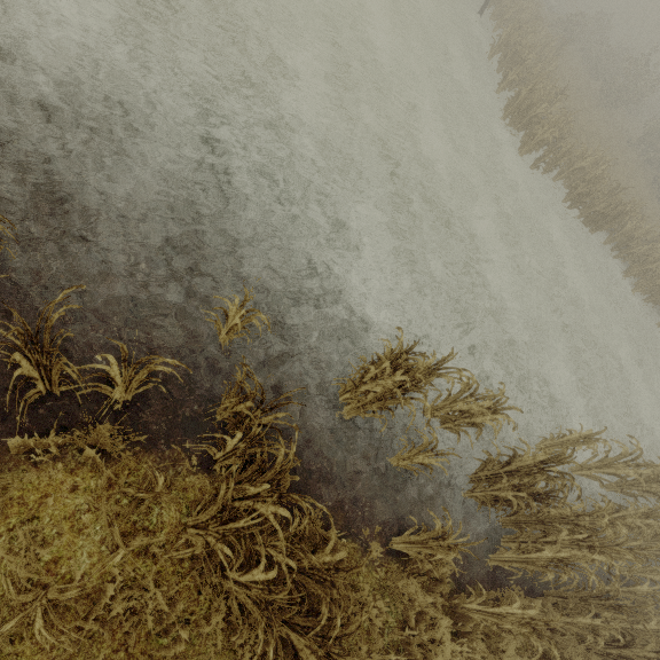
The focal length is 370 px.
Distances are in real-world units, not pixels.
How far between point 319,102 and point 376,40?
6.24 metres

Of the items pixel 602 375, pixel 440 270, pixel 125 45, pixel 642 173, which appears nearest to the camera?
pixel 125 45

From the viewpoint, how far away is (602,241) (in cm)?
1729

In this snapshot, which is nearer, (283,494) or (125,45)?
(283,494)

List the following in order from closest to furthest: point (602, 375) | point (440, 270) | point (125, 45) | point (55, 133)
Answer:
1. point (55, 133)
2. point (125, 45)
3. point (440, 270)
4. point (602, 375)

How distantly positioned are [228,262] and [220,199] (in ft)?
4.46

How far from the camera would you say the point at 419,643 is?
509cm

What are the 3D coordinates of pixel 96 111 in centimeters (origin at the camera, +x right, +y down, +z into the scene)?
(-390, -364, 613)

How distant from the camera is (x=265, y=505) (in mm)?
3422

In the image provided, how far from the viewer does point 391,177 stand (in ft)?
33.8

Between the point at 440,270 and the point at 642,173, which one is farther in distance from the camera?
the point at 642,173

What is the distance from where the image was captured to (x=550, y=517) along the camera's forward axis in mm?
6047

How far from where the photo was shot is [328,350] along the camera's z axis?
258 inches

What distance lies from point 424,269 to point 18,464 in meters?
8.39

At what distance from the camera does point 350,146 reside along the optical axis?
9.86 metres

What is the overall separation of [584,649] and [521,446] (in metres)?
3.49

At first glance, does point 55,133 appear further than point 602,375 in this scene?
No

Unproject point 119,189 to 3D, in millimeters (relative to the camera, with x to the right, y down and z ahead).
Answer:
(-3294, -2190, 5722)

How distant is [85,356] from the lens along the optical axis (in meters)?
4.48

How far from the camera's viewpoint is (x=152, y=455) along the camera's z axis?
14.4 ft

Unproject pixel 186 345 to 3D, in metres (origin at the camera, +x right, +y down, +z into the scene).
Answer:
(-2.07, 0.23, 5.21)

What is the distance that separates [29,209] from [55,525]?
403cm
